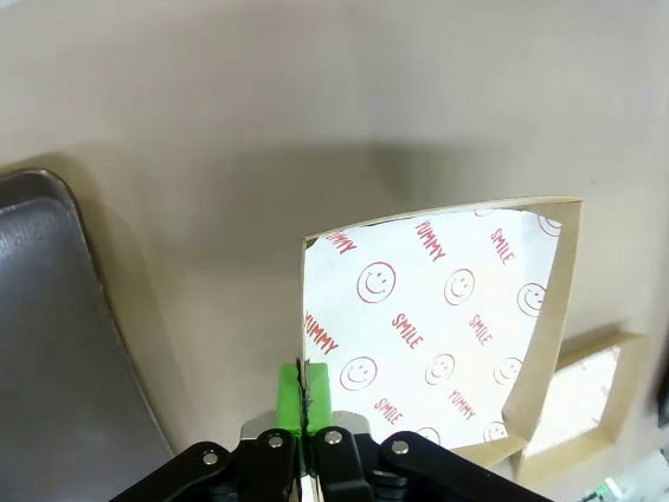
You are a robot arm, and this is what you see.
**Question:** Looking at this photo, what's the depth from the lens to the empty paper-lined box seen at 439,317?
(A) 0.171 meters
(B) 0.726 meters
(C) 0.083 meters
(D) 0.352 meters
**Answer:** (A)

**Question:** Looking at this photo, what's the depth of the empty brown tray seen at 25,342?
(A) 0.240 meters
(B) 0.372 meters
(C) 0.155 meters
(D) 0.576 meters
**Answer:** (A)

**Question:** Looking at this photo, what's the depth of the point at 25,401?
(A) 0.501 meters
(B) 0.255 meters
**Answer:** (B)

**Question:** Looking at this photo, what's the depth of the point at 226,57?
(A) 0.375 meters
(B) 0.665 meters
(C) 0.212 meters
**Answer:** (C)

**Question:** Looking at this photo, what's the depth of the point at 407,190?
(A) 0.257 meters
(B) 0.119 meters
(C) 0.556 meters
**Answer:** (A)

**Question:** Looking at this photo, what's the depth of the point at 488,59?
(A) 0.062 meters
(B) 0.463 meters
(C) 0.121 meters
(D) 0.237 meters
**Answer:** (D)

